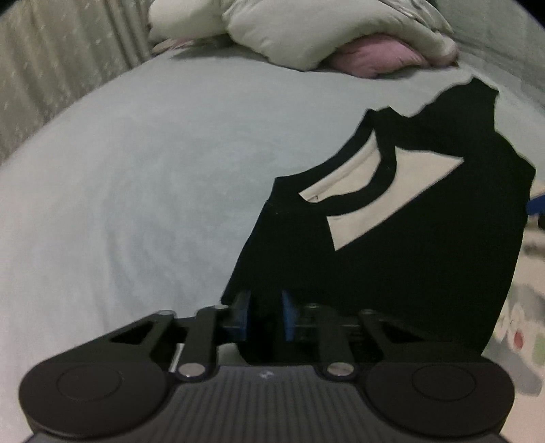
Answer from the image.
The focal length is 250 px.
(1) Tell which is farther away: the bed at 136,190 or the black-and-cream shirt at 408,245.
Solution: bed
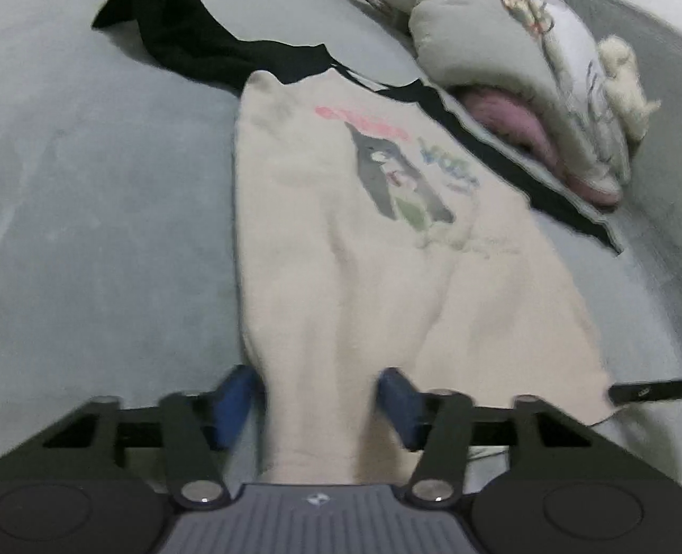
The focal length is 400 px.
(2) Tell which is farther away: the beige shirt at 380,245 or the grey bed at 62,208.
Solution: beige shirt
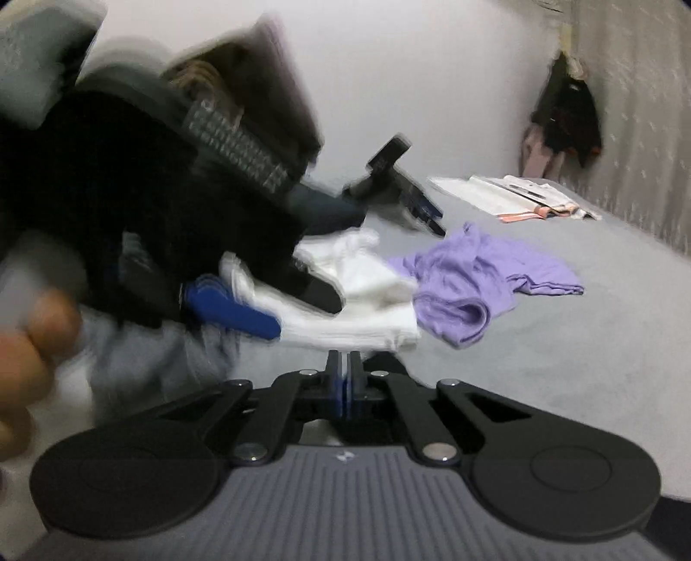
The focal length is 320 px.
(3) Tell which is farther away: point 358,163 or point 391,320.
Solution: point 358,163
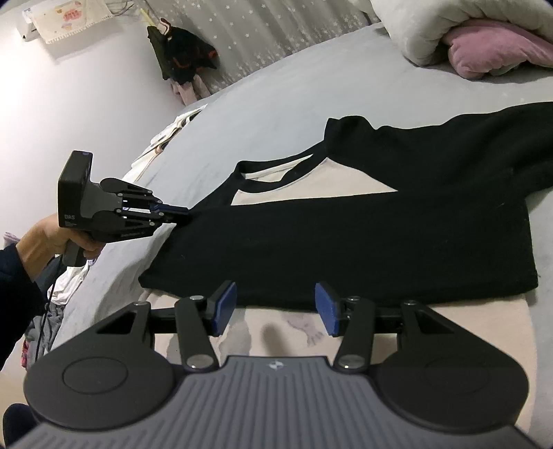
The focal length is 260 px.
(4) Tell which is farther away: point 264,9 or point 343,97.
Solution: point 264,9
